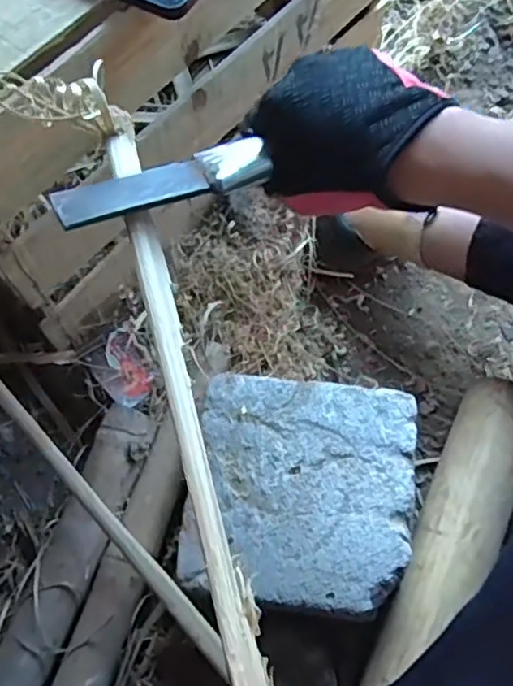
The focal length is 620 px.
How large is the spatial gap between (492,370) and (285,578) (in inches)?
13.22

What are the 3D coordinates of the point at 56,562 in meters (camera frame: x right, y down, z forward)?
(-0.181, 0.198, 0.560)

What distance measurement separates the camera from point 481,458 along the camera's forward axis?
574mm

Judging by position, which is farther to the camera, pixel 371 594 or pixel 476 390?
pixel 476 390

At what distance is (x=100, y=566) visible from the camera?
1.875 feet

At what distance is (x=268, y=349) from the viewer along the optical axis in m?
0.656

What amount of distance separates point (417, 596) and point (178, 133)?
467mm

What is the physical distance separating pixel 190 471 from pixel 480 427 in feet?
1.193

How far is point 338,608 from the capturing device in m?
0.500

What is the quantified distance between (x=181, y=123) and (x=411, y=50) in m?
0.431

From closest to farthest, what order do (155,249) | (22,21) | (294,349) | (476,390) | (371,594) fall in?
(155,249) < (22,21) < (371,594) < (476,390) < (294,349)

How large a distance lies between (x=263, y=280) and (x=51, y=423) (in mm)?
285

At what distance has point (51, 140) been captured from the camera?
0.475 meters

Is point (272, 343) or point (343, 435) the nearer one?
point (343, 435)

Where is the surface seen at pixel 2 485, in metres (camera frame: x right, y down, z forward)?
(-0.274, 0.153, 0.665)

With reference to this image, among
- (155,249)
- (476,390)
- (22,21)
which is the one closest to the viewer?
(155,249)

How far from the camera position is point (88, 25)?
43.0 centimetres

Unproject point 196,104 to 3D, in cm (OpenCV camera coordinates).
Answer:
(-5.8, -23.0, 58.6)

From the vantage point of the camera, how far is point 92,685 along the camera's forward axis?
1.723 feet

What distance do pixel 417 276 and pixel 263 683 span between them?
0.532 m

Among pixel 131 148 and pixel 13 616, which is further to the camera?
pixel 13 616

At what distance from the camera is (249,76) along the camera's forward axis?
62.4 centimetres

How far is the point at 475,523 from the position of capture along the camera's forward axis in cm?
55.2
